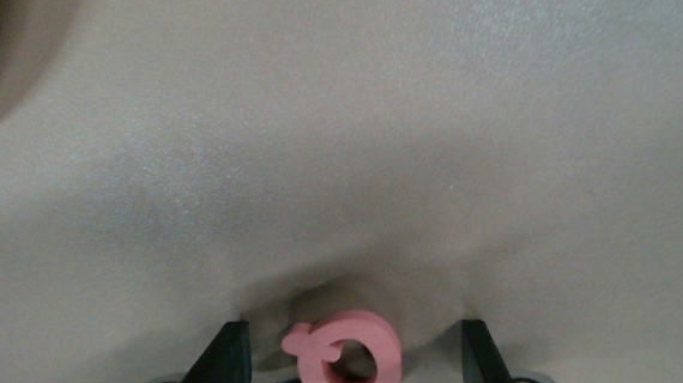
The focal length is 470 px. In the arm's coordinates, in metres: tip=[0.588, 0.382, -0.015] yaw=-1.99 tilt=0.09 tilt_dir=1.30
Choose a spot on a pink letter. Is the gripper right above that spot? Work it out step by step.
Pink letter: pixel (348, 359)
Spot straight below the gripper: (355, 336)
Gap right in the image ≈ -0.001 m
Gap up in the image ≈ -0.002 m
Image right, in the arm's axes = (cos(yaw), sin(yaw)) = (cos(-1.99), sin(-1.99)) = (-0.407, -0.913)
Image up, in the arm's axes = (-sin(yaw), cos(yaw)) = (0.913, -0.407)
Move = gap right × image right + gap up × image up = -0.001 × (-0.407, -0.913) + (-0.002) × (0.913, -0.407) = (-0.001, 0.002) m
Target = tip + move = (0.588, 0.382) + (-0.001, 0.002) = (0.587, 0.384) m
Distance to move = √((-0.001)² + 0.002²) = 0.002 m
Lined up (within 0.02 m)? 0.002 < 0.02, so yes
